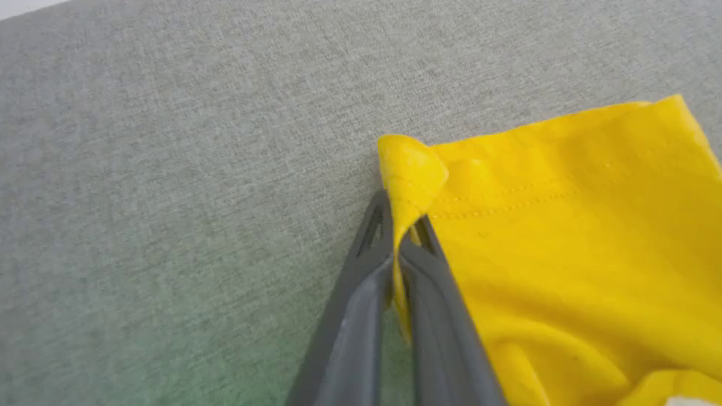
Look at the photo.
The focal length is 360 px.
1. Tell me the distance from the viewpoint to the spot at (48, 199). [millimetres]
94
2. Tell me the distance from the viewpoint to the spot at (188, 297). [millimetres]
89
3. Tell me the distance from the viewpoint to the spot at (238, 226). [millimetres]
94
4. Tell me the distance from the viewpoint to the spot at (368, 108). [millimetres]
106
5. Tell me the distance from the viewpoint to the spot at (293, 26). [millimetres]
115
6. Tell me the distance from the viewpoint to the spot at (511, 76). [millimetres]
113
